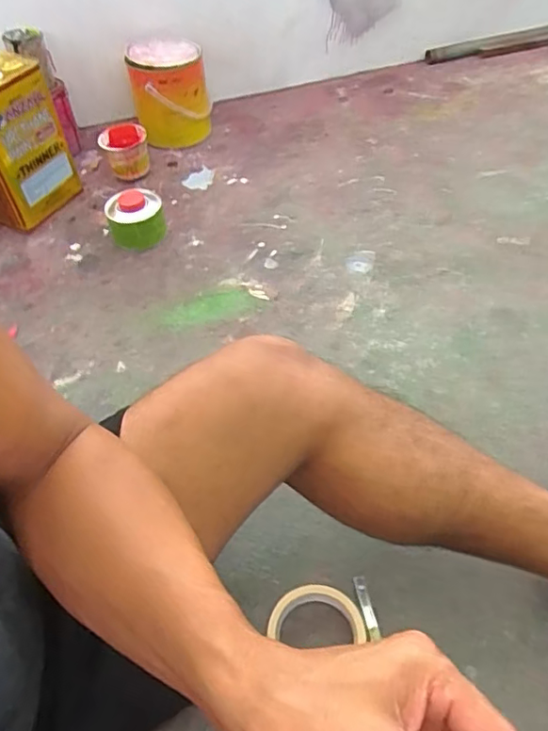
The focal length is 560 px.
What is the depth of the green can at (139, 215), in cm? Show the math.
Endpoints: (105, 218), (165, 218)
Actual size ≈ 10.6 cm
Size in pixels = 165 − 105 = 60 px
Depth = focal length × actual size / size in pixels = 560 × 10.6 / 60 = 98.9 cm
